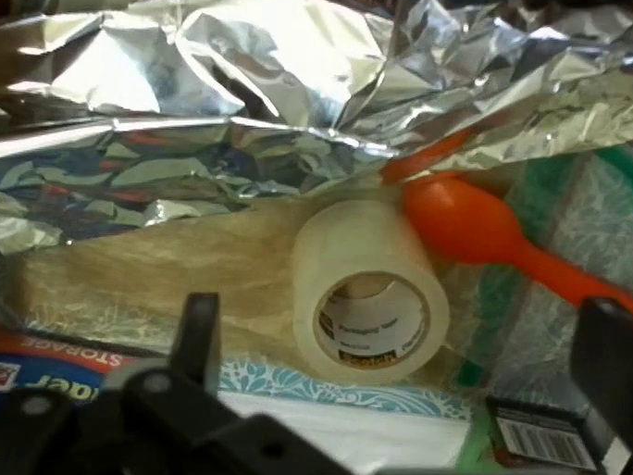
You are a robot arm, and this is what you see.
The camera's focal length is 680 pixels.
Need to know if the spot at pixel (241,297) is further from the camera than the spot at pixel (18,30). Yes or no? yes
Between the tape roll located at (368,303) and the spot at pixel (275,392), what's the distance? A rough figure will do. roughly 0.08 m
Determine whether the orange spoon located at (540,256) is positioned at a distance of less than 0.52 m from the camera. Yes or no? yes
Ranking the spot at pixel (205,126) and the spot at pixel (325,218) by distance from the camera, which comes out farther? the spot at pixel (325,218)
Depth to the tape roll located at (368,303), please. A rough figure will do. roughly 0.27 m
Find the distance between the orange spoon located at (540,256) and the spot at pixel (205,126). A rough figure will do. roughly 0.15 m
